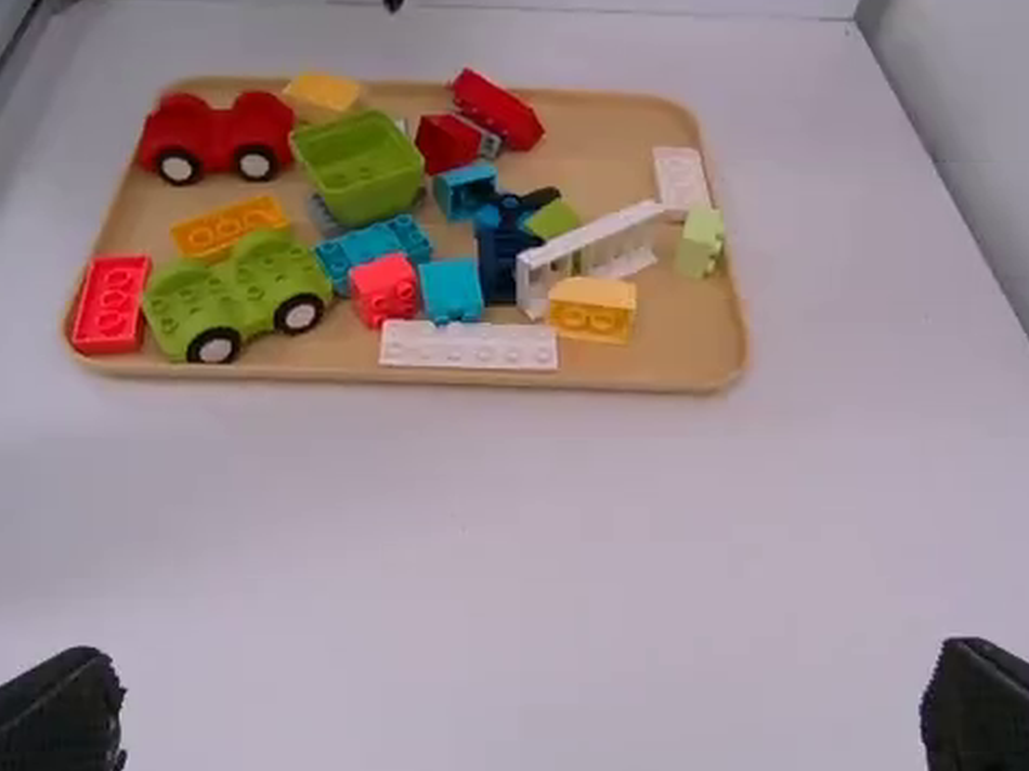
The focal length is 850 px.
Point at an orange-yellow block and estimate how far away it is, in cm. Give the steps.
Pixel: (594, 308)
Endpoints: (549, 305), (636, 313)
Apparent size = √((636 - 549)² + (313 - 305)²) = 87 px
True size ≈ 4.8 cm
Distance from the camera = focal length · true size / apparent size = 850 · 4.8 / 87 = 46.9 cm
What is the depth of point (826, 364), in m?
0.493
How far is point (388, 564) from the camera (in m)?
0.396
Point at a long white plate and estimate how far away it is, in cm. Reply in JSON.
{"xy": [466, 347], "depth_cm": 46.3}
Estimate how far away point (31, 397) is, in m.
0.439
